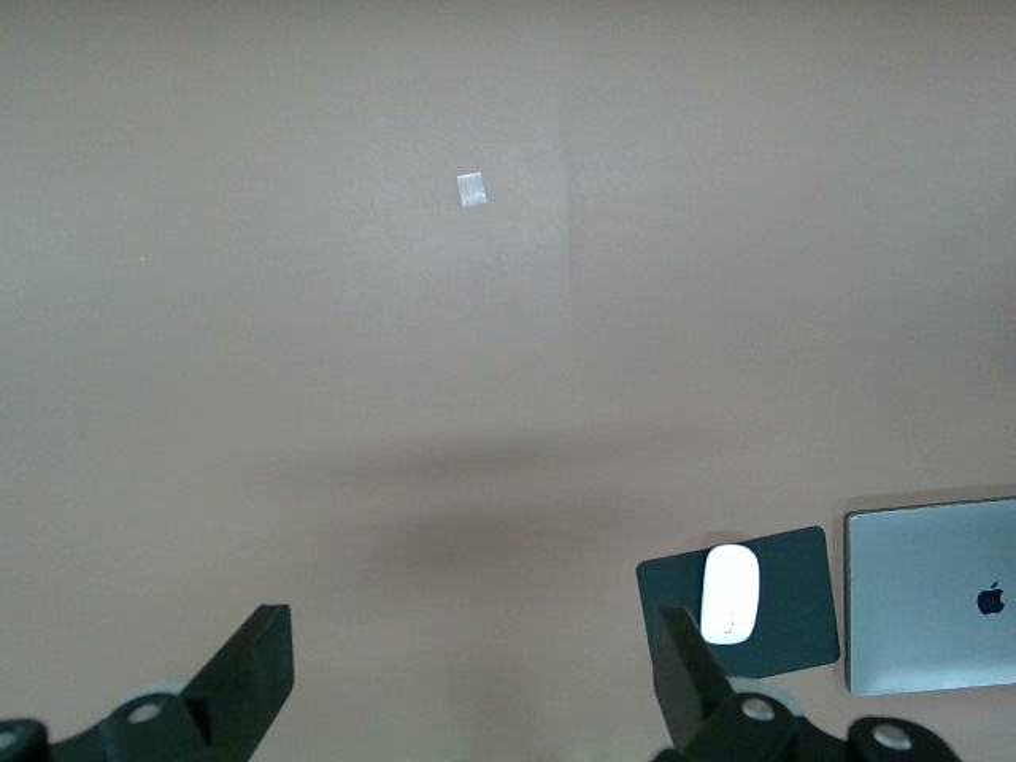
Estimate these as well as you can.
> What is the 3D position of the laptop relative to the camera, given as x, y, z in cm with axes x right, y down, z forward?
(45.1, 19.5, 66.0)
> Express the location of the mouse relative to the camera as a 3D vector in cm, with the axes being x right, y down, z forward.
(22.5, 25.0, 65.1)
